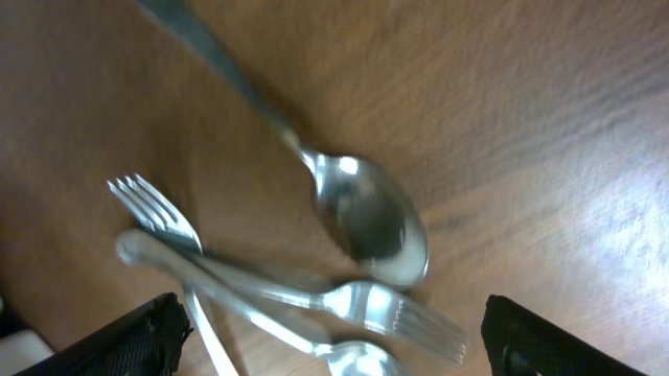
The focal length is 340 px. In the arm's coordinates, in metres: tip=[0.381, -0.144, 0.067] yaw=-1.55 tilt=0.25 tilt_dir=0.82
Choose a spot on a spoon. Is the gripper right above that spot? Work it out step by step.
Spoon: pixel (366, 210)
Going straight down, the gripper lands at: (360, 219)
Offset right in the image ≈ 0.002 m
Offset up in the image ≈ 0.005 m
Image right, in the arm's axes = (cos(yaw), sin(yaw)) = (cos(-1.55), sin(-1.55)) = (0.021, -1.000)
Image up, in the arm's axes = (-sin(yaw), cos(yaw)) = (1.000, 0.021)
Move = offset right × image right + offset up × image up = 0.002 × (0.021, -1.000) + 0.005 × (1.000, 0.021) = (0.005, -0.002) m
Target = tip + move = (0.381, -0.144) + (0.005, -0.002) = (0.386, -0.146) m
Length of the move = √(0.005² + (-0.002)²) = 0.005 m
Lined up (within 0.02 m)? 0.005 < 0.02, so yes
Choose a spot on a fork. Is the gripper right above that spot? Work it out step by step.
Fork: pixel (368, 304)
Going straight down, the gripper lands at: (360, 219)
Offset right in the image ≈ 0.005 m
Offset up in the image ≈ -0.048 m
Image right, in the arm's axes = (cos(yaw), sin(yaw)) = (cos(-1.55), sin(-1.55)) = (0.021, -1.000)
Image up, in the arm's axes = (-sin(yaw), cos(yaw)) = (1.000, 0.021)
Move = offset right × image right + offset up × image up = 0.005 × (0.021, -1.000) + (-0.048) × (1.000, 0.021) = (-0.048, -0.006) m
Target = tip + move = (0.381, -0.144) + (-0.048, -0.006) = (0.333, -0.150) m
Length of the move = √((-0.048)² + (-0.006)²) = 0.048 m
Lined up (within 0.02 m)? 0.048 ≥ 0.02, so no
